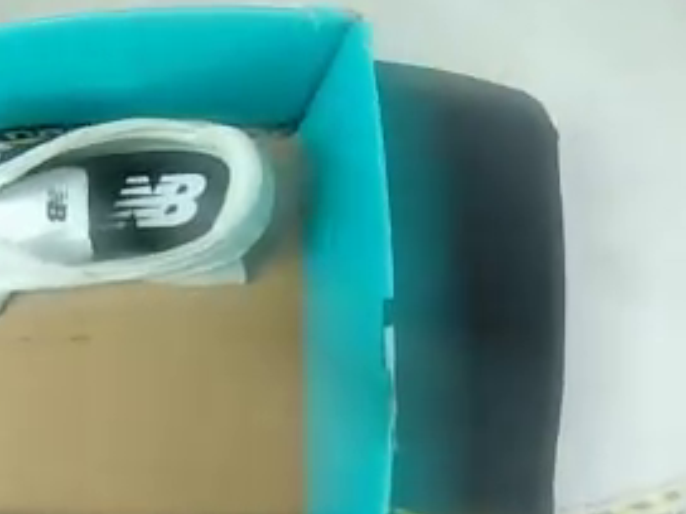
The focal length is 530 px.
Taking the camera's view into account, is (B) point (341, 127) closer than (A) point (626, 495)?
Yes

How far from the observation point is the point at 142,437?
313 mm

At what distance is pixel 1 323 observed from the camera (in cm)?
29.5

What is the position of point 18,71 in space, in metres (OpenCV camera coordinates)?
(-0.146, -0.095, 0.209)

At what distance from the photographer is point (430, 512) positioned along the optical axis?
36.0 cm

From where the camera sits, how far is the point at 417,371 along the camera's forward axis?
361 mm

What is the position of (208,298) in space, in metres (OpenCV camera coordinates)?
(-0.085, 0.026, 0.329)

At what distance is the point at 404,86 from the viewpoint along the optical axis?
37.6 cm

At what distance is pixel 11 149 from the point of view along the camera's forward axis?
0.250 m

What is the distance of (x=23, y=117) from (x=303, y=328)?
0.718 feet

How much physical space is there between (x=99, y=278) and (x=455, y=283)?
0.239 metres

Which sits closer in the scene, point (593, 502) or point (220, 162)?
point (220, 162)

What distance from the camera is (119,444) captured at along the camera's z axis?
0.309 metres

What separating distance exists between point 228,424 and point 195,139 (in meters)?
0.185

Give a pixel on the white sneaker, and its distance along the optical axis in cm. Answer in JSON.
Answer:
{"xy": [54, 212], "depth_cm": 23.7}

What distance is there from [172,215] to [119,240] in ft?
0.107

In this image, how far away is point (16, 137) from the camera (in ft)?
0.961

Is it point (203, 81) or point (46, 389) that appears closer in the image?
point (203, 81)
